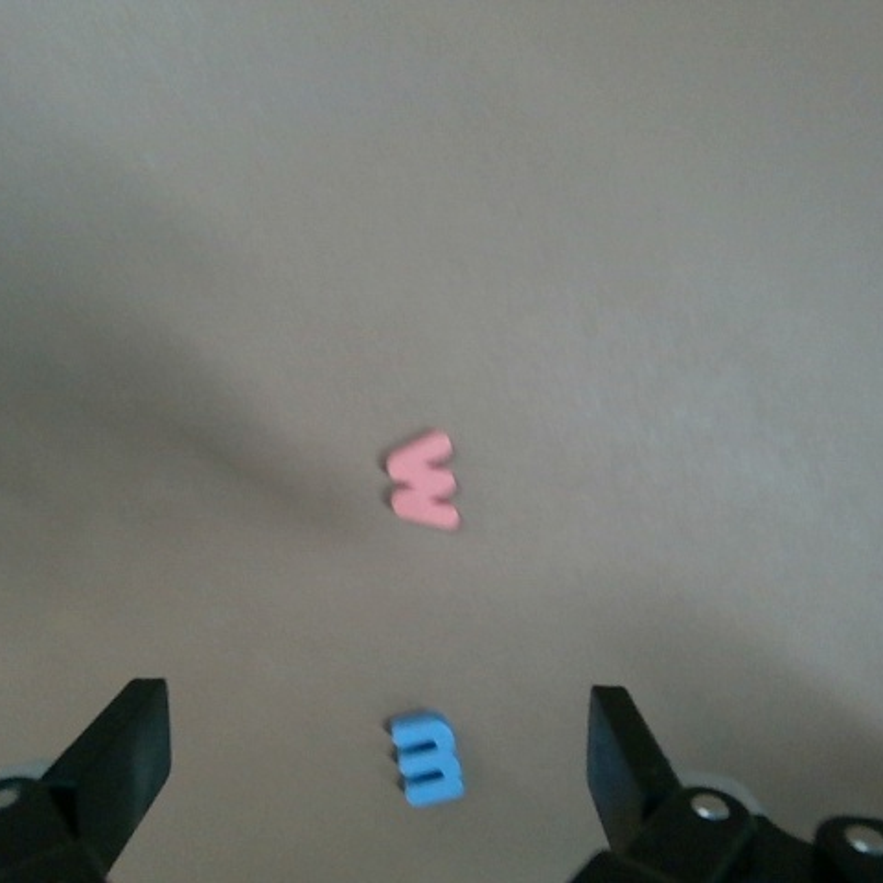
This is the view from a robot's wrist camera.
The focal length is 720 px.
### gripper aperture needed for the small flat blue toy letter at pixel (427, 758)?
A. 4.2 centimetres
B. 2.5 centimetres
B. 2.5 centimetres

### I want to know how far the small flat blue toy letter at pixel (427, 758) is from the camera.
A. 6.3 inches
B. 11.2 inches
B. 11.2 inches

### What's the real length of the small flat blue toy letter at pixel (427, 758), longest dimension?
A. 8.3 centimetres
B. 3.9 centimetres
B. 3.9 centimetres

